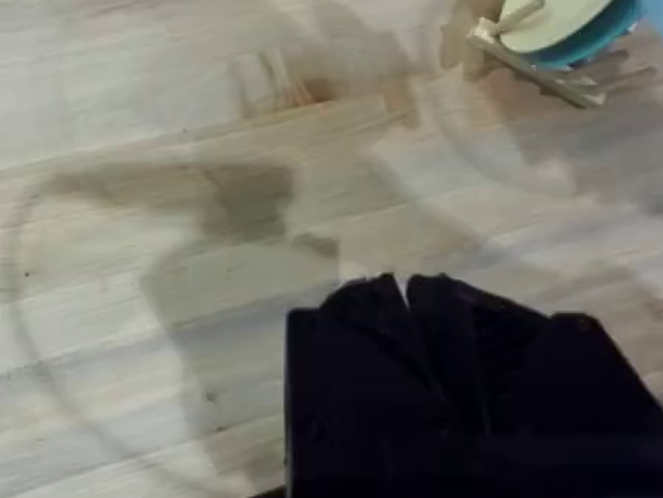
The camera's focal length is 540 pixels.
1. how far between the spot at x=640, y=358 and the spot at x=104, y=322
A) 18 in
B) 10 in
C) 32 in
A) 18 in
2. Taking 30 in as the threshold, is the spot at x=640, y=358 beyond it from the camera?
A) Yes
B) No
B) No
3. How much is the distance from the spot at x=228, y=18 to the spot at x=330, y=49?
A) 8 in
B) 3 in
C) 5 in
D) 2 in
B) 3 in
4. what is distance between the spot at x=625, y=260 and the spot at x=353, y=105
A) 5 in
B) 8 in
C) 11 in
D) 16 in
C) 11 in
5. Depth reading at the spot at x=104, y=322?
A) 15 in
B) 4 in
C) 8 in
A) 15 in
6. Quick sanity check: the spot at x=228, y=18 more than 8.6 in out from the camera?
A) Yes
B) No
A) Yes
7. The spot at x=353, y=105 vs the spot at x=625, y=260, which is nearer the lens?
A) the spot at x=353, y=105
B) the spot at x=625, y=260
A) the spot at x=353, y=105
